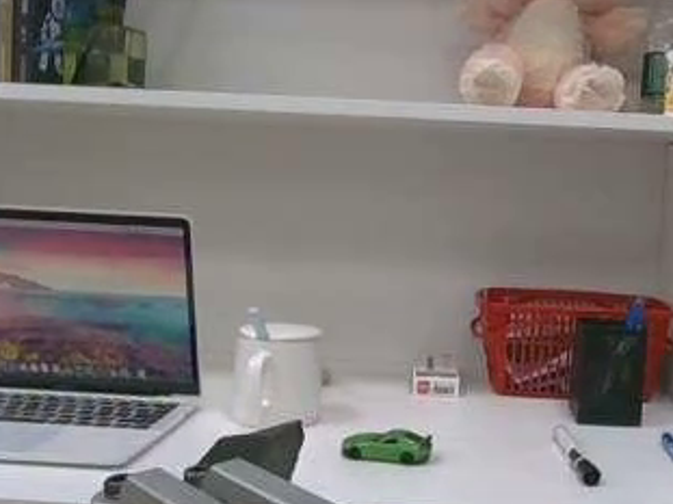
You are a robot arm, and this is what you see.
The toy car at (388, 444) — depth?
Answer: 30.2 inches
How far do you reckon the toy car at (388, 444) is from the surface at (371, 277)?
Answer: 17.9 inches
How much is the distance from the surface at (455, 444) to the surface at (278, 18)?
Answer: 26.1 inches
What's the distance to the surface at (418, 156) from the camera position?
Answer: 46.3 inches
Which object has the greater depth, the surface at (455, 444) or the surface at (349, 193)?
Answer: The surface at (349, 193)
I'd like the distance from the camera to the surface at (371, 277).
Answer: 47.2 inches
